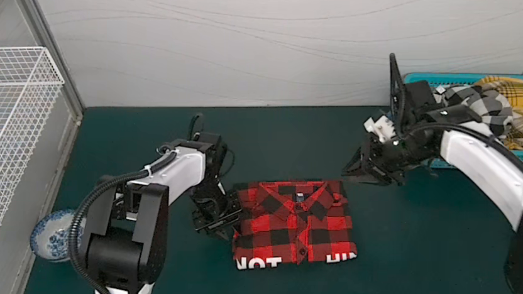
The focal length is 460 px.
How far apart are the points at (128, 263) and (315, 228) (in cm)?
48.1
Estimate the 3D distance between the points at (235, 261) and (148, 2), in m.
0.60
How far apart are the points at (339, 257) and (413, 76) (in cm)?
52.6
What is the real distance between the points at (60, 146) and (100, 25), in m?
0.35
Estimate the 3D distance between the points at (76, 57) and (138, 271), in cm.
78.9
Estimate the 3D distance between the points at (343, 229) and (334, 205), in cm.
7.1
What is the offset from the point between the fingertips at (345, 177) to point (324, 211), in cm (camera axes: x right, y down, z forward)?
-3.3, 7.9, 8.6
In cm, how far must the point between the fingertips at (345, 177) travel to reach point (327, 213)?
12.5
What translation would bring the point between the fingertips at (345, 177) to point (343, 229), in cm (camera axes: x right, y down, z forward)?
0.4, 11.3, 5.7
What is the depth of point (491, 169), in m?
0.60
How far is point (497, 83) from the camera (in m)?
1.15
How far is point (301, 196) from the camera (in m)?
1.01
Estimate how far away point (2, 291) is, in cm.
92.9
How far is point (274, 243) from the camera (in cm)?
95.8
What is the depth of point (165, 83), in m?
1.22
